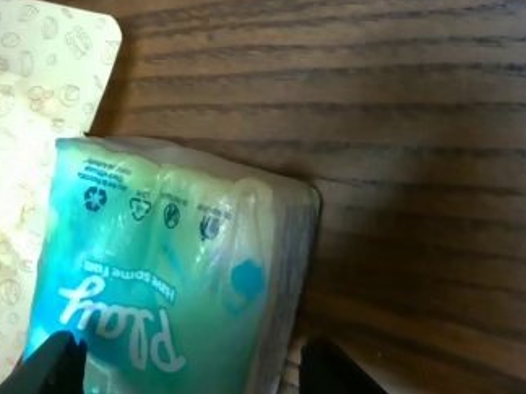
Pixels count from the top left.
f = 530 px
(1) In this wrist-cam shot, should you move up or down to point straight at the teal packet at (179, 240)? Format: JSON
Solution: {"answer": "up"}
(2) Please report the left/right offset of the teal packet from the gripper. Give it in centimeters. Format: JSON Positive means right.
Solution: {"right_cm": -0.4}
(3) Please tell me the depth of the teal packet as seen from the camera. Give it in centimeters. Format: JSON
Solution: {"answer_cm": 9.4}
